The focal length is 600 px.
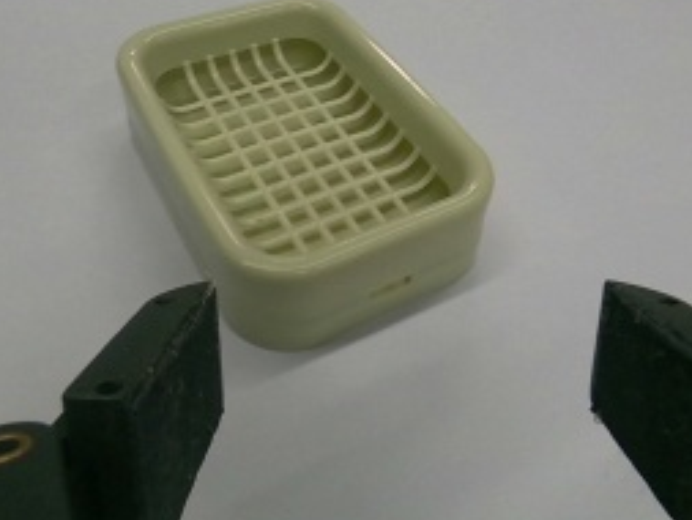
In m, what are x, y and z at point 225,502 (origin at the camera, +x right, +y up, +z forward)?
(-0.029, -0.059, 0.142)

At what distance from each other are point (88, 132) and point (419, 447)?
165mm

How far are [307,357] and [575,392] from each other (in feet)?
0.251

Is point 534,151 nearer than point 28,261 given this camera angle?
No

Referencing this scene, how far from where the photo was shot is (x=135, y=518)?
0.223 ft

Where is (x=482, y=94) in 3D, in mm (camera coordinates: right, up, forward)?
(57, 69, 252)

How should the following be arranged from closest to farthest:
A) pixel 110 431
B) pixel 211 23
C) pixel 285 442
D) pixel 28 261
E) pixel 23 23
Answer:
pixel 110 431, pixel 285 442, pixel 28 261, pixel 211 23, pixel 23 23

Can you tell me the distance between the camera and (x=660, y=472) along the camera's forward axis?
81 millimetres

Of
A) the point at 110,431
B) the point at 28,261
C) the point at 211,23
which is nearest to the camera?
the point at 110,431

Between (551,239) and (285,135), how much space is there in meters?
0.097

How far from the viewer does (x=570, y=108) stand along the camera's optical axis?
9.78 inches

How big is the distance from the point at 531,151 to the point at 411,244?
3.69 inches

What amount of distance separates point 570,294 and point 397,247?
6.5 centimetres

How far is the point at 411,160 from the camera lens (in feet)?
0.640

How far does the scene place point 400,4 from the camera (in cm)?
29.2

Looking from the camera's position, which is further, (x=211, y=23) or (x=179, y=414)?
(x=211, y=23)

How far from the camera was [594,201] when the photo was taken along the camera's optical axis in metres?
0.215

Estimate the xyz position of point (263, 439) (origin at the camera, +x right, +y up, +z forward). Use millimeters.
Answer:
(-21, -47, 153)

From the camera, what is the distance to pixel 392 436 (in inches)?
6.11

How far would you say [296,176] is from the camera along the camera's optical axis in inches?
7.84

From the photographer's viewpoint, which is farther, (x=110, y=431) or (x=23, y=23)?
(x=23, y=23)

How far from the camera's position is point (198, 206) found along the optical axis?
0.530 ft

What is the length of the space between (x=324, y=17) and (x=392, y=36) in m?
0.059
